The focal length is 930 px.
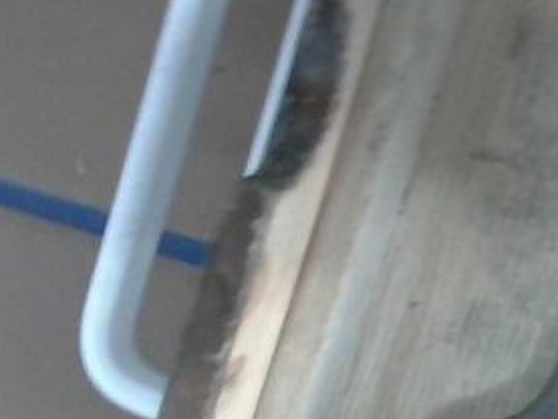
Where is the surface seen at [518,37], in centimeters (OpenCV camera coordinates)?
(5.8, -4.2, 22.7)

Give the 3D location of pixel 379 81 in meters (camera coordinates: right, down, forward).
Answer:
(0.021, -0.027, 0.198)

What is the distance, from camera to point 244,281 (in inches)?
6.94

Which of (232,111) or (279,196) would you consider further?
(232,111)

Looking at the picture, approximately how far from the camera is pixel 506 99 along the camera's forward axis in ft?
0.744

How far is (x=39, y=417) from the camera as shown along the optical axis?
0.361m

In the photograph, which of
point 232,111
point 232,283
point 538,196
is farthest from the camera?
point 232,111

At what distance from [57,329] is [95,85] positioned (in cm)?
9.1

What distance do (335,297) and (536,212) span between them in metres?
0.062

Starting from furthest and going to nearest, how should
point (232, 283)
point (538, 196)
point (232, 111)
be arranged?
point (232, 111)
point (538, 196)
point (232, 283)

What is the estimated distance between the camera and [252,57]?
35.1 centimetres

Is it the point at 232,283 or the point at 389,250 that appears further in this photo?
the point at 389,250

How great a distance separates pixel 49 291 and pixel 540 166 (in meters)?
0.207

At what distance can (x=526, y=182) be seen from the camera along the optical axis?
225 mm

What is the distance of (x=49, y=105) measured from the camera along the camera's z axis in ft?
1.199

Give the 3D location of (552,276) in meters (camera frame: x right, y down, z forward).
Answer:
(0.067, 0.016, 0.223)

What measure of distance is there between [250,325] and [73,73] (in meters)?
0.210

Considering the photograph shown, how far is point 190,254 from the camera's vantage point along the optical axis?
35.2 cm

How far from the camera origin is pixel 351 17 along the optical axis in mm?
180

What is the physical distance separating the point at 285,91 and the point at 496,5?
7.3 cm

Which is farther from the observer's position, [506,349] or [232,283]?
[506,349]

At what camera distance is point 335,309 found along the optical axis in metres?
0.197

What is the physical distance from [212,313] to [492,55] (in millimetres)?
99
